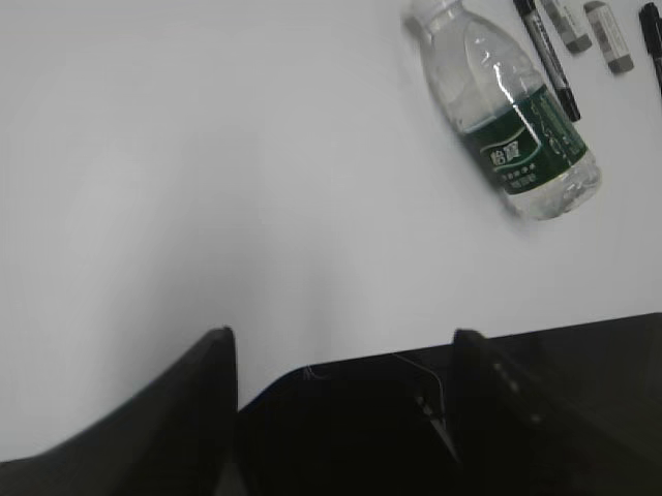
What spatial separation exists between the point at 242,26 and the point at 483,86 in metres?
0.161

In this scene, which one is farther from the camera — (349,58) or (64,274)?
(349,58)

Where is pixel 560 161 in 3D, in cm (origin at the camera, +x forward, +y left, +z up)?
(32.8, -14.6, 4.4)

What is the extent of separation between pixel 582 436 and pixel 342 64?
0.311 m

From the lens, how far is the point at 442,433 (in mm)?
348

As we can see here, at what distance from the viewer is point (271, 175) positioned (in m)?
0.325

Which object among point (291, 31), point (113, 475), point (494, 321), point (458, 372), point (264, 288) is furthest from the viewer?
point (494, 321)

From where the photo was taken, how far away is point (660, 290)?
1.373 feet

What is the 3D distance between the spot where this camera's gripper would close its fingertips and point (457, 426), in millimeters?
29

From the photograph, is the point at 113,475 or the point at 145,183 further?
the point at 145,183

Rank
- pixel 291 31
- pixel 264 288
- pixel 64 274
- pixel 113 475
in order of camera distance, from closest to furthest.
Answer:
pixel 113 475 < pixel 64 274 < pixel 264 288 < pixel 291 31

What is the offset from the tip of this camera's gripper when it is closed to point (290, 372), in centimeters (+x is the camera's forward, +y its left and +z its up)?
(19.7, 2.8, -5.7)

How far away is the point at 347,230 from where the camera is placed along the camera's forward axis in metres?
0.337

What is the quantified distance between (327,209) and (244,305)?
82 millimetres

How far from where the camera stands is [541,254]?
38.5 centimetres

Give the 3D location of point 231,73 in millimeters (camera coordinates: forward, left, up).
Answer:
(324, 63, 99)

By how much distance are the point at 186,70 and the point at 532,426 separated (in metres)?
0.295

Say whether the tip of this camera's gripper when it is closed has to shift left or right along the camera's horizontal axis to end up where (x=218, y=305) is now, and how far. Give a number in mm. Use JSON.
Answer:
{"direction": "left", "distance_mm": 70}

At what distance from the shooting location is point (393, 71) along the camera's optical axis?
14.21 inches

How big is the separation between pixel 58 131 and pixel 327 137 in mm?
159

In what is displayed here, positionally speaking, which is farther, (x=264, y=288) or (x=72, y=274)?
(x=264, y=288)

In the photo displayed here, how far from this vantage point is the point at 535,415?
81 mm

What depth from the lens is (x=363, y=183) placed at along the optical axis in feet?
1.131

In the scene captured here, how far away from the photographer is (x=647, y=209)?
0.422 metres

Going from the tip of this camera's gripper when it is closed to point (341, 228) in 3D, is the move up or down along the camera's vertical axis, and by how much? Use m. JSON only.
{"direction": "up", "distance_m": 0.032}

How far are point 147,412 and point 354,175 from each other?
0.273 m

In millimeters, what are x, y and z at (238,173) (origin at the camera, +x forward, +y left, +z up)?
(318, 58, 36)
